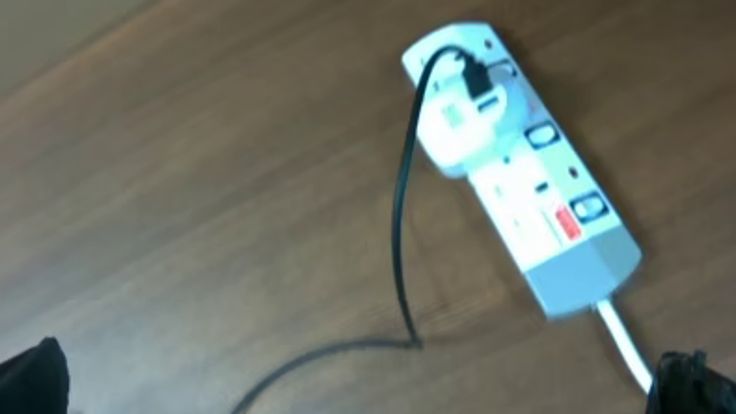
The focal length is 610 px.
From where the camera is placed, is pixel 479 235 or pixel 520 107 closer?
pixel 520 107

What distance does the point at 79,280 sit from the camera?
0.488 m

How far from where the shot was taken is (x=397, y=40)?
1.528 ft

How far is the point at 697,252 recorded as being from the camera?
360 mm

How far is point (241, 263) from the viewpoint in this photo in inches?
17.65

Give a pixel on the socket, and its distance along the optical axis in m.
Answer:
[543, 187], 0.373 m

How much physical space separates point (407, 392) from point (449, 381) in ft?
0.091

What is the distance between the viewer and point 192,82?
51.5cm

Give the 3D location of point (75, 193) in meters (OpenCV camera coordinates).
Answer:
(-0.252, -0.012, 0.517)

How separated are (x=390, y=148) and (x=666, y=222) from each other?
0.186 meters

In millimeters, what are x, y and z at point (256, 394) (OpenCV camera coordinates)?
(-75, 125, 415)

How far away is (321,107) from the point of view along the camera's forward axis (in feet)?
1.536

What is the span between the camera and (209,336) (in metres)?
0.439

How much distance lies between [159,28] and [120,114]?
8.9 cm

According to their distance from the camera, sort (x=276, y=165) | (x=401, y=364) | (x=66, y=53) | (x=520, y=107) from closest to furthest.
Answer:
(x=520, y=107) → (x=401, y=364) → (x=276, y=165) → (x=66, y=53)

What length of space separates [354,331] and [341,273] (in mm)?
40

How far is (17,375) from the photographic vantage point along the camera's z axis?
0.083 metres
